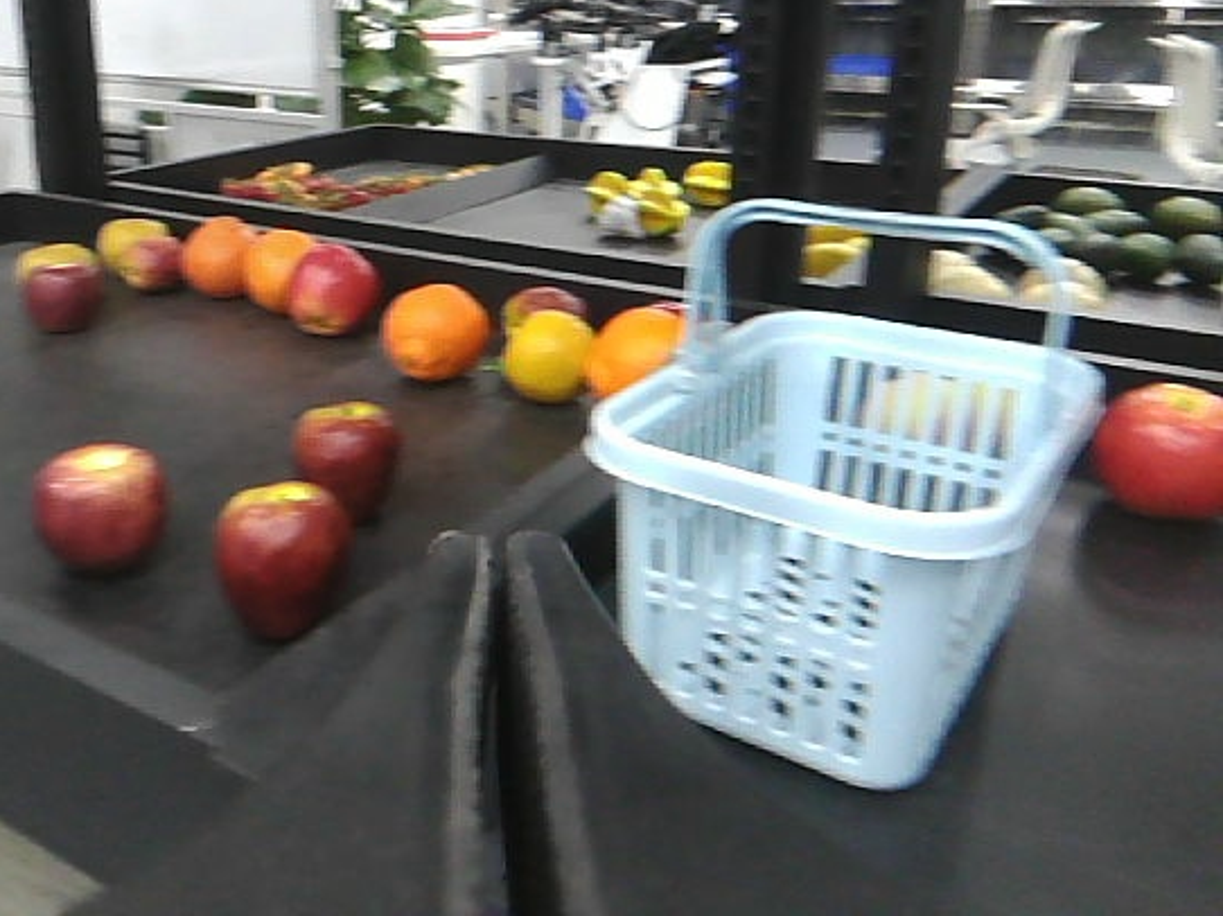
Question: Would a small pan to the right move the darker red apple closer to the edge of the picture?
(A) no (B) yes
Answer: B

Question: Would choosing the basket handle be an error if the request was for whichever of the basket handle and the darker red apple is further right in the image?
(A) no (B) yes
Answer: A

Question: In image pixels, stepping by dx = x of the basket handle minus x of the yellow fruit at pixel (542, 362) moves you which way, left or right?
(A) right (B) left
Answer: A

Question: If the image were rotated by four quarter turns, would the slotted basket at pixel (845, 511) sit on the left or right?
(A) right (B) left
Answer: A

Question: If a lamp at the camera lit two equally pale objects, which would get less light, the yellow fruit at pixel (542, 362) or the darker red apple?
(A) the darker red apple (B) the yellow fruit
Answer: B

